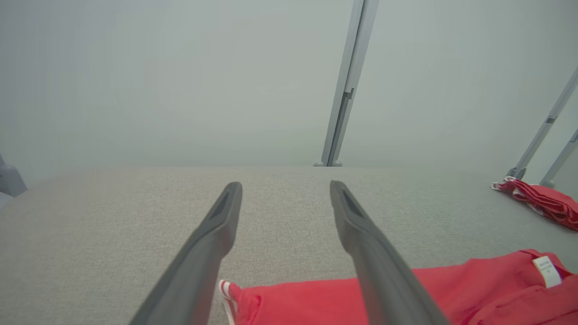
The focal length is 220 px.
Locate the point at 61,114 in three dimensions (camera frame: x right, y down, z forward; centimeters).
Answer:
(-60.4, -15.8, 55.6)

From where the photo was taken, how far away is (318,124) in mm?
736

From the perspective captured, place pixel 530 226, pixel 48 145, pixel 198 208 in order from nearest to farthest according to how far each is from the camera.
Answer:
pixel 198 208 < pixel 530 226 < pixel 48 145

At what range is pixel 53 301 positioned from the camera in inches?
7.43

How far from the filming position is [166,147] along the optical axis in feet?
2.17

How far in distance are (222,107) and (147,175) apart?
1.067ft

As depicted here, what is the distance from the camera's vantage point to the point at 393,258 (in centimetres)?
6.5

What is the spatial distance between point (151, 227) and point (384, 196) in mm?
370

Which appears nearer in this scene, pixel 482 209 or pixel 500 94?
pixel 482 209

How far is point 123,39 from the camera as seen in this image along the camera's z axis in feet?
1.67

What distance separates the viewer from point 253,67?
61.0 centimetres

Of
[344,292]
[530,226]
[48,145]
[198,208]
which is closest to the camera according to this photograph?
[344,292]

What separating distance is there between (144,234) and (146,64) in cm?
48.5

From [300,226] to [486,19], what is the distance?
914 mm

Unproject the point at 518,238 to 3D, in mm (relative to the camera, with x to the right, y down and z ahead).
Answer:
(384, 108, 348)

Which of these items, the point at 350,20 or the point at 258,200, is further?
the point at 350,20

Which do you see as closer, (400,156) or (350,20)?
(350,20)

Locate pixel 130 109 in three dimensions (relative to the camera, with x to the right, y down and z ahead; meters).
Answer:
(-0.433, -0.174, 0.590)

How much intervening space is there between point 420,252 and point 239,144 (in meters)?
0.57

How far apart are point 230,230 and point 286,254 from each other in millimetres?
193

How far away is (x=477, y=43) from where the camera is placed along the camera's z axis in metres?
0.70

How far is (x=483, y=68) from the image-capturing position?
74.5 cm

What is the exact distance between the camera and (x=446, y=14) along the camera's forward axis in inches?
25.24
